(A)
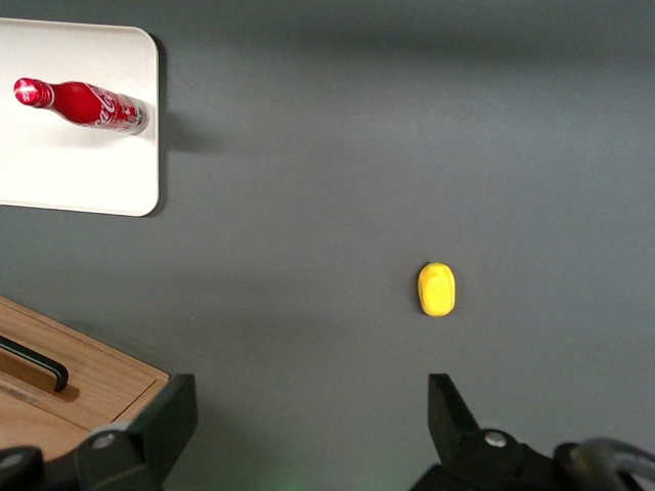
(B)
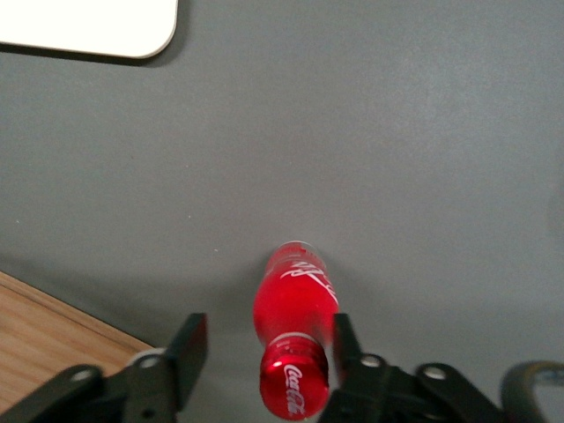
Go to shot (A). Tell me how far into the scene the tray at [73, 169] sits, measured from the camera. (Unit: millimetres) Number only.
596
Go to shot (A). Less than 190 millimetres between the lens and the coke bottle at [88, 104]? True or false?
false
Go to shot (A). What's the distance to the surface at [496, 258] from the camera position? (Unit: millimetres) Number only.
585
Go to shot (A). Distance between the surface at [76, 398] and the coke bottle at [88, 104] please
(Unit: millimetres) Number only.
379
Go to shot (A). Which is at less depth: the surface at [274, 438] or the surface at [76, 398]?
surface at [76, 398]
